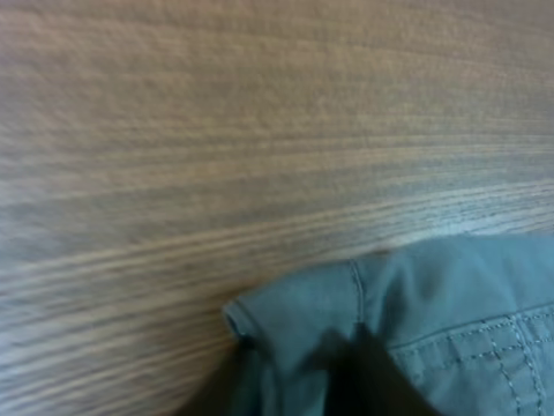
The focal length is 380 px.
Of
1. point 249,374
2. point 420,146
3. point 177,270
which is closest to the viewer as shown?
point 249,374

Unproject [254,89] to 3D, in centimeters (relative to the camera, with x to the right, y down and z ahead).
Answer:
(-0.7, -4.0, 12.8)

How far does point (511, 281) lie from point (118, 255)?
139mm

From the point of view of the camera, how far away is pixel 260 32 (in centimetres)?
13.6

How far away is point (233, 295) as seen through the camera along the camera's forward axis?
105 mm

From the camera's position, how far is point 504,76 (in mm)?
187

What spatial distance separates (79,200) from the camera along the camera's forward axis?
9.9cm

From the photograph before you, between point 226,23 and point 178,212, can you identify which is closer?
point 178,212

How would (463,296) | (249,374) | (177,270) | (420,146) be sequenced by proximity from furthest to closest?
(420,146) → (463,296) → (177,270) → (249,374)

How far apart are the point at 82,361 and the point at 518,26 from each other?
0.872 feet

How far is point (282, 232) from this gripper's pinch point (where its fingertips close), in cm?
3.4

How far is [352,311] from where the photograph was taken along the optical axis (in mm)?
109

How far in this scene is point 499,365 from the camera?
125 mm

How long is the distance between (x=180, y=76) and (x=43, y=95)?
0.037 metres

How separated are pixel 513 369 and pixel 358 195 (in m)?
0.084

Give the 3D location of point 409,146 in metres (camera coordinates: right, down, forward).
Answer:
(0.053, -0.025, 0.146)

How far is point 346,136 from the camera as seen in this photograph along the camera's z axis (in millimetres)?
136

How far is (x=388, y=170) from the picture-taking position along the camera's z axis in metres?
0.138

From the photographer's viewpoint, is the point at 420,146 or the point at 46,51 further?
the point at 420,146

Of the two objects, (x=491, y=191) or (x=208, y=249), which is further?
(x=491, y=191)

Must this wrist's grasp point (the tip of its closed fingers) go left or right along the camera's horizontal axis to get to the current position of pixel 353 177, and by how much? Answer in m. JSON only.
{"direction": "right", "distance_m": 0.019}

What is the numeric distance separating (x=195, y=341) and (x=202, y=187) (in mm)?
42

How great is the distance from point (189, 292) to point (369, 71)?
11.1 cm

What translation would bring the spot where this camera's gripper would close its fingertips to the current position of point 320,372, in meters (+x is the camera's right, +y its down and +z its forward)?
(0.003, 0.010, 0.005)

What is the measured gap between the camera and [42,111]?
102 mm

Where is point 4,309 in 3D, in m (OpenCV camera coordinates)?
(-0.059, 0.022, 0.087)

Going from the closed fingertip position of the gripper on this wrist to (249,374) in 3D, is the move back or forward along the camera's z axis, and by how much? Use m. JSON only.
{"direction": "back", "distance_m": 0.026}
